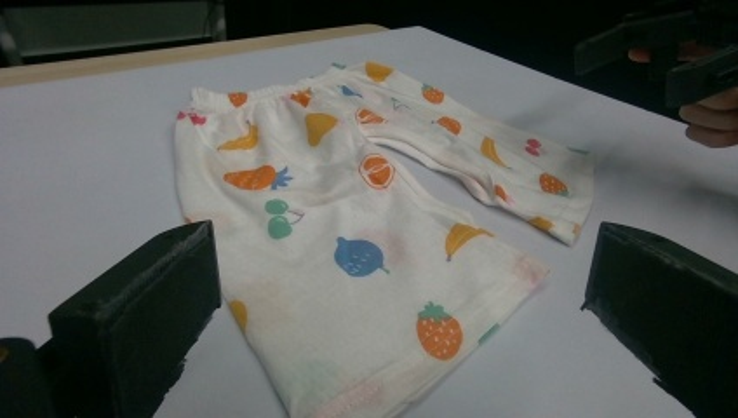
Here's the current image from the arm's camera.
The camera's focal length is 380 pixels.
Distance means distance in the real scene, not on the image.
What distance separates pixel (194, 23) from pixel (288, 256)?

162.0 centimeters.

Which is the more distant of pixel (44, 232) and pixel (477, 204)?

Pixel (477, 204).

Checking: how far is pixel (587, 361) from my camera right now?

18.7 centimeters.

